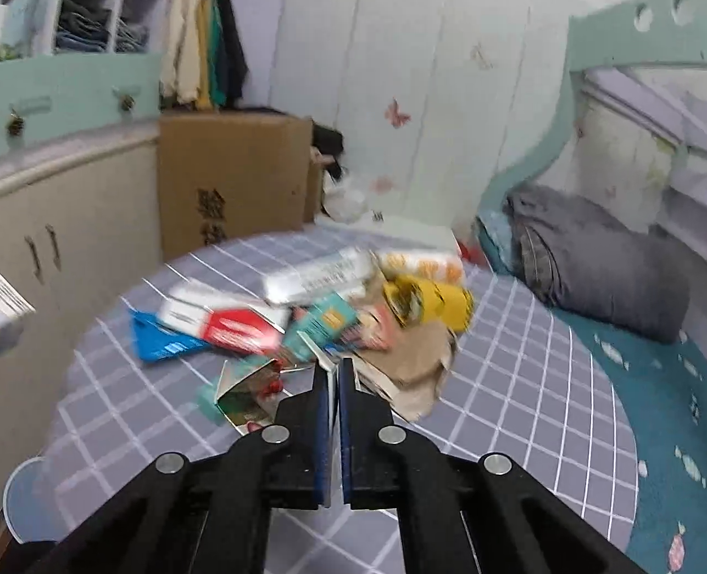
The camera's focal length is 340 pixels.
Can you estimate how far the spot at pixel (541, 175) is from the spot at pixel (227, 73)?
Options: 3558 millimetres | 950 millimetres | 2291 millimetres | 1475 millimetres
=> 1475 millimetres
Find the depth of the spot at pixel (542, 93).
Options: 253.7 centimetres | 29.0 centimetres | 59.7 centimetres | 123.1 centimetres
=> 123.1 centimetres
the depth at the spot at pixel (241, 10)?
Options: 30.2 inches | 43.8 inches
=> 43.8 inches
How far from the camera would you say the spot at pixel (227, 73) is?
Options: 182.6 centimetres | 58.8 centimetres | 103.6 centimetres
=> 103.6 centimetres
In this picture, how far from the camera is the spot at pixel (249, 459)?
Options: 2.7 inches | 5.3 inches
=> 2.7 inches
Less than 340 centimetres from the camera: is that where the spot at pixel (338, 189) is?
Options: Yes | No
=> Yes
